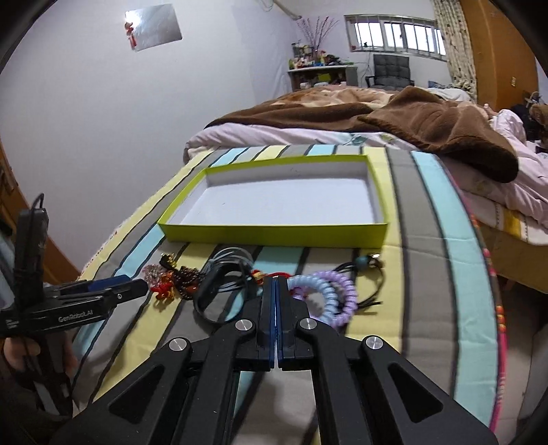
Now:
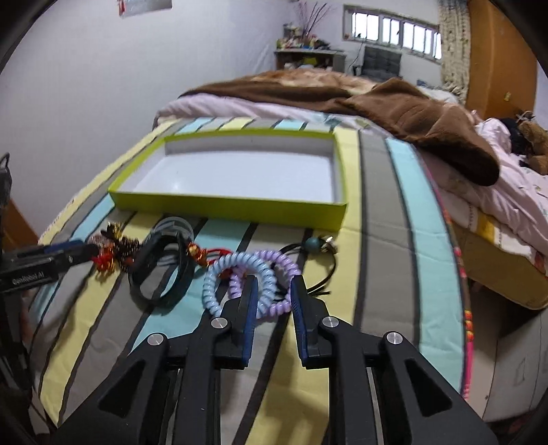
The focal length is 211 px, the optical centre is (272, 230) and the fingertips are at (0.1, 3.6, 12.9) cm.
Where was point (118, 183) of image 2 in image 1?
[167, 216]
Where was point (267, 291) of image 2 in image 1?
[329, 306]
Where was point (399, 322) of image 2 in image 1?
[439, 323]
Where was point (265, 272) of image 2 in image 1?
[325, 290]
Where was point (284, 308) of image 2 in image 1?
[343, 320]
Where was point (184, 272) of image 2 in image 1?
[248, 296]
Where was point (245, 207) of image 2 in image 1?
[296, 233]
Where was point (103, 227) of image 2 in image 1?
[157, 257]
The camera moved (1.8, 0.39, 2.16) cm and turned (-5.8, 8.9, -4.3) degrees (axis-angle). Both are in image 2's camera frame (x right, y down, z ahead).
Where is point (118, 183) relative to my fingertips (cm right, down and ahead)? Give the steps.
Match in image 1: (167, 216)
Lens distortion: too large to triangulate
Depth by eye ≈ 22.2 cm
Right of the camera ≈ -20.5 cm
Down from the camera ≈ -6.2 cm
Offset = (right, down, depth) − fingertips = (-20.5, -6.2, 22.2) − (0.1, 3.6, 12.9) = (-20.6, -9.8, 9.3) cm
If I closed now, would that point be between the fingertips? no
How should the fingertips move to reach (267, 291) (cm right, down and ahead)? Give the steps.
Match in image 1: (329, 306)
Lens distortion: too large to triangulate
Depth by eye ≈ 13.4 cm
Right of the camera = (x − centre x) × depth / focal length = (267 − 272) × 13.4 / 211 = -0.3 cm
Down from the camera = (y − centre y) × depth / focal length = (291 − 230) × 13.4 / 211 = 3.9 cm
Offset = (right, down, depth) − fingertips = (-0.3, 3.9, 13.4) − (0.1, 3.6, 12.9) = (-0.4, 0.3, 0.5) cm
If I closed now, would that point be between the fingertips? yes
